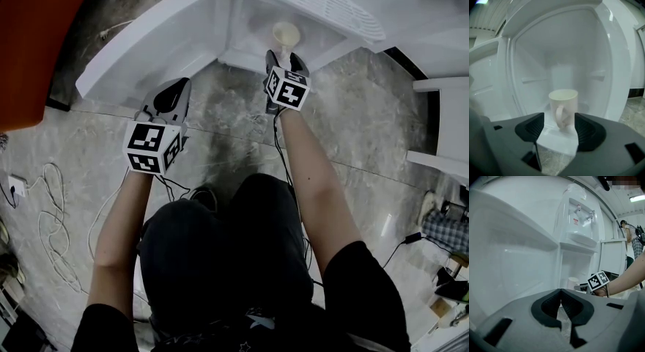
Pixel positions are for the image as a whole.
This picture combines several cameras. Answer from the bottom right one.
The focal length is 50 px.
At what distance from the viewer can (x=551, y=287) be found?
23.8cm

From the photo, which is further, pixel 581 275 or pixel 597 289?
pixel 581 275

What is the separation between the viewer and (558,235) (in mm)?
227

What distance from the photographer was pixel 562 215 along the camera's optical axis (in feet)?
0.715

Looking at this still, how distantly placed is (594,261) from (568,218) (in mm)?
902

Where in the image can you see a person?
(628, 227)

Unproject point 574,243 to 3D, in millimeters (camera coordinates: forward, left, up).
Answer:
(235, -84, 99)

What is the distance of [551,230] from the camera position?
18.53 inches

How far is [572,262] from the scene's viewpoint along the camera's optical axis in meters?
0.447

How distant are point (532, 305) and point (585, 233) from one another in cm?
40.7

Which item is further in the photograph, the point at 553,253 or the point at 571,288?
the point at 571,288

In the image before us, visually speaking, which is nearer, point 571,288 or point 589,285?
point 589,285

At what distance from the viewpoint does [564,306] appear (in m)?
0.086

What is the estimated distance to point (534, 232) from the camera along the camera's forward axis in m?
0.100

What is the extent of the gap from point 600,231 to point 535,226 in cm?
135.3

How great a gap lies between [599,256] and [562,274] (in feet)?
3.119

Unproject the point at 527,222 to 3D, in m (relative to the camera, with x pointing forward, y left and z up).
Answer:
(0.073, 0.054, 0.074)

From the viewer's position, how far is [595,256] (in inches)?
32.40

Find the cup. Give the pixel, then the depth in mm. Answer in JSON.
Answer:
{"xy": [572, 282], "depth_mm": 353}
